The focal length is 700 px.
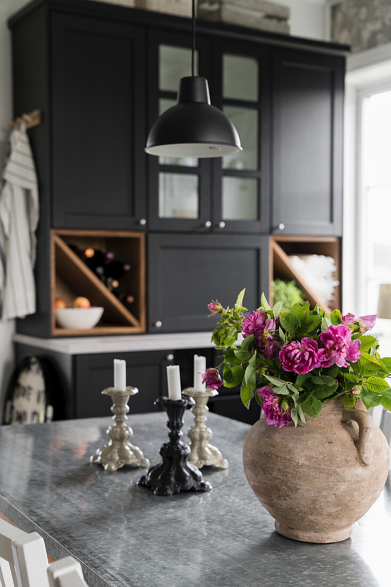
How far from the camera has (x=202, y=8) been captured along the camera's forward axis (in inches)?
152

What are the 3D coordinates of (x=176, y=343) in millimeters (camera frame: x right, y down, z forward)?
(-92, 237, 3340)

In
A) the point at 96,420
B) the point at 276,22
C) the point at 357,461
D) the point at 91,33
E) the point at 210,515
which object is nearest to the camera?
the point at 357,461

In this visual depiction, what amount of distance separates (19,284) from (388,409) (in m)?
2.38

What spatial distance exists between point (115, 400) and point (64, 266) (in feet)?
6.11

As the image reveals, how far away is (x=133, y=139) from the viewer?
3414mm

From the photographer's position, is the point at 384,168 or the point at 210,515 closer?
the point at 210,515

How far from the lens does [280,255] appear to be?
3.90 m

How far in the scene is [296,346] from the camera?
116 cm

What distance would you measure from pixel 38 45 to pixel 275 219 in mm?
1499

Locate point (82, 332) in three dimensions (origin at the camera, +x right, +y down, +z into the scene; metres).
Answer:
(-0.53, 0.18, 3.31)

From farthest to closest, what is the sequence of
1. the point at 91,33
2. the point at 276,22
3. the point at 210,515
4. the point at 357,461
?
the point at 276,22, the point at 91,33, the point at 210,515, the point at 357,461

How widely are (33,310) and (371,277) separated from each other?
6.99ft

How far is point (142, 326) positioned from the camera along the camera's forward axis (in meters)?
3.47

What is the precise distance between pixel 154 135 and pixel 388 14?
8.65ft

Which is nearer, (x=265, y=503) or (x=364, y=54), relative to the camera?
(x=265, y=503)

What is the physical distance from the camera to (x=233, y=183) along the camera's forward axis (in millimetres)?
3709

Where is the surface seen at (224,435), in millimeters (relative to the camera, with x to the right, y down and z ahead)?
(86, 417, 2068)

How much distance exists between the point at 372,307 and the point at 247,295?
104 centimetres

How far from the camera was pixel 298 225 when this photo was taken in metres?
3.91

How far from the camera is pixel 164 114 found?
1873 millimetres

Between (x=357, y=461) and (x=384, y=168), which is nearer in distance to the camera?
(x=357, y=461)

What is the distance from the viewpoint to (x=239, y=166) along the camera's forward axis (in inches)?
146
